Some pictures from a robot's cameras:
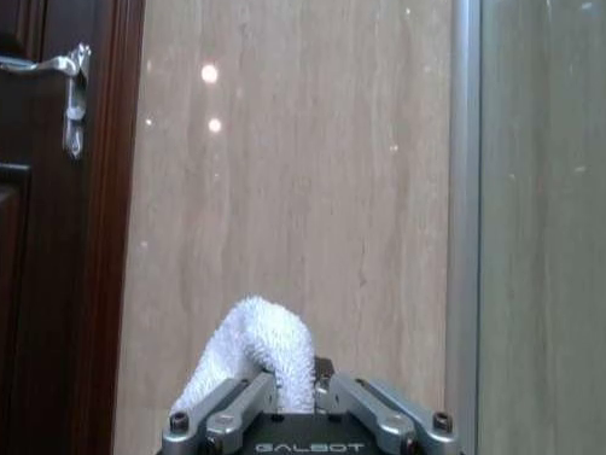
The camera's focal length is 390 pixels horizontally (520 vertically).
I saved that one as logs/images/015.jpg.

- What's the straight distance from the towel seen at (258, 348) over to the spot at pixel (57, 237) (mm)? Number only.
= 575
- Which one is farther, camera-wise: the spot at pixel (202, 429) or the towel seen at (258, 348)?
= towel seen at (258, 348)
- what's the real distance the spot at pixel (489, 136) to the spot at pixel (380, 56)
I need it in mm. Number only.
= 198
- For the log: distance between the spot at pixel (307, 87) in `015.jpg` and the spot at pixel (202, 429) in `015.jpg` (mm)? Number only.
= 547
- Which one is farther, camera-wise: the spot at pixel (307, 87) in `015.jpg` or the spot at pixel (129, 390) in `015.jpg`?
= spot at pixel (307, 87) in `015.jpg`
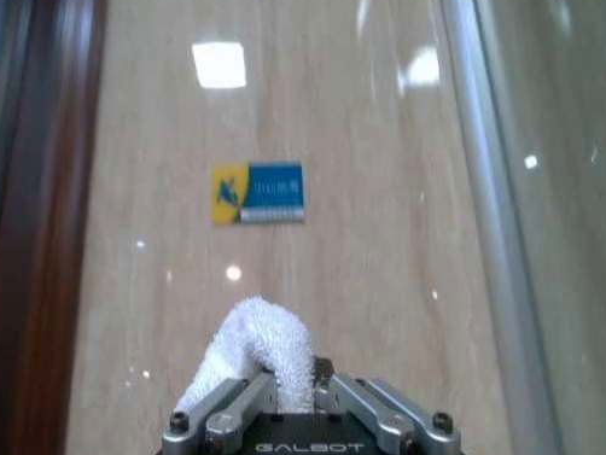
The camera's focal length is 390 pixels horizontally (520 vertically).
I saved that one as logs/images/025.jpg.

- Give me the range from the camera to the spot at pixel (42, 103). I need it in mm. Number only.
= 508
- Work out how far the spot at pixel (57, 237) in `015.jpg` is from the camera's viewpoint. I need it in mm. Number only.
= 613
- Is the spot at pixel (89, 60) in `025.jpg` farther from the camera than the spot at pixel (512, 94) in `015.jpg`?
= No
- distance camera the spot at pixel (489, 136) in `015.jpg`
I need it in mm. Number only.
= 640
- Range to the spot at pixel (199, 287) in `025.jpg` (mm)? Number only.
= 489
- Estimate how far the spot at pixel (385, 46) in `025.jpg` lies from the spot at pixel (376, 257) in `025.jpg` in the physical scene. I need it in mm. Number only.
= 250
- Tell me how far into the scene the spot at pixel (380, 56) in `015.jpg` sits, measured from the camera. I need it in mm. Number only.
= 661
